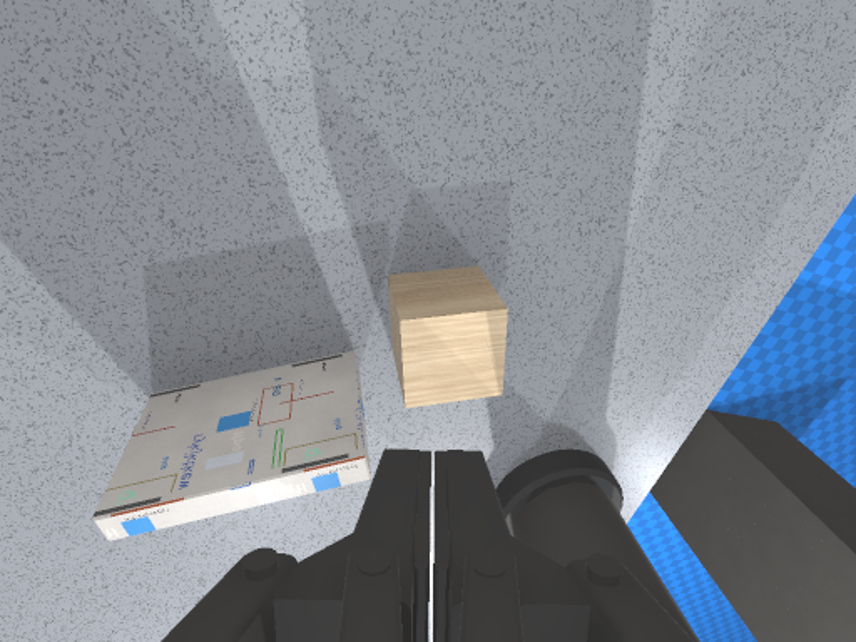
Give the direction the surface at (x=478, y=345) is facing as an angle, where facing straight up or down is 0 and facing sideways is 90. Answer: 0 degrees
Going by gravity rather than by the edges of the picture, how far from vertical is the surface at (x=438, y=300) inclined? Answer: 0 degrees
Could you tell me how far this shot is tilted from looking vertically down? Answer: 31 degrees
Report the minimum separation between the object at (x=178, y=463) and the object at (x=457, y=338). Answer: 2.0 centimeters
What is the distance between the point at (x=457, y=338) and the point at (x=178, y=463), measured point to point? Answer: 12.7 centimeters
